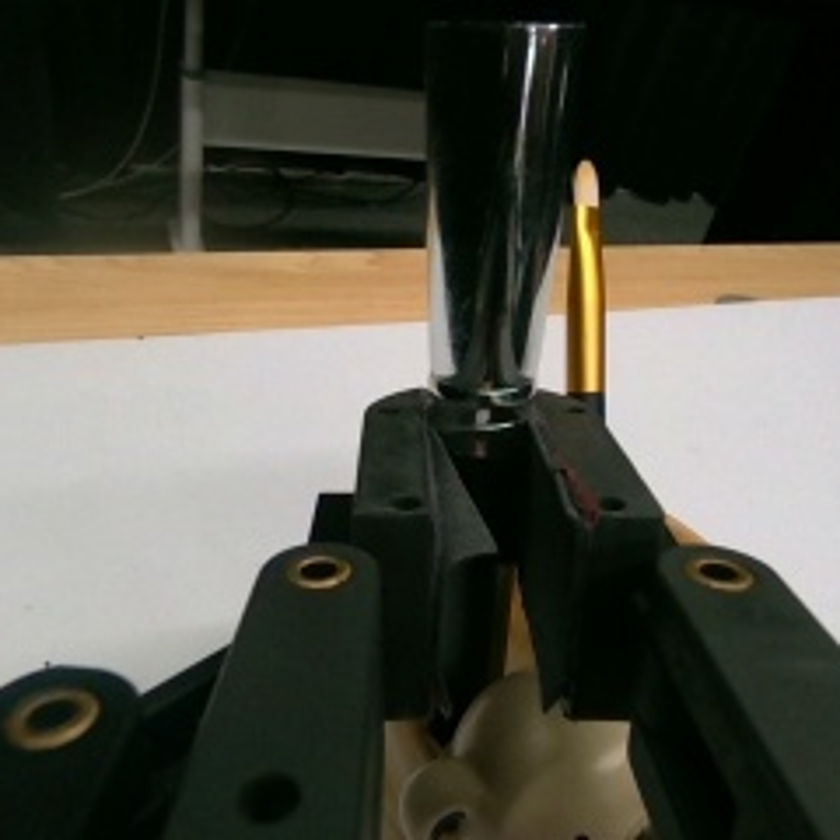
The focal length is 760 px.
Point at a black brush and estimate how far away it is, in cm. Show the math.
Position in the image: (502, 211)
Endpoints: (432, 229), (558, 229)
Span in pixels = 558 - 432 = 126 px
True span ≈ 1.5 cm
Depth = focal length × true span / span in pixels = 760 × 1.5 / 126 = 9.0 cm
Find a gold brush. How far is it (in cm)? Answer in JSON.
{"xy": [586, 288], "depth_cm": 13.6}
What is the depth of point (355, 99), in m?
1.557
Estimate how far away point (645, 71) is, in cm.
212.1
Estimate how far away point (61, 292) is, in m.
0.330
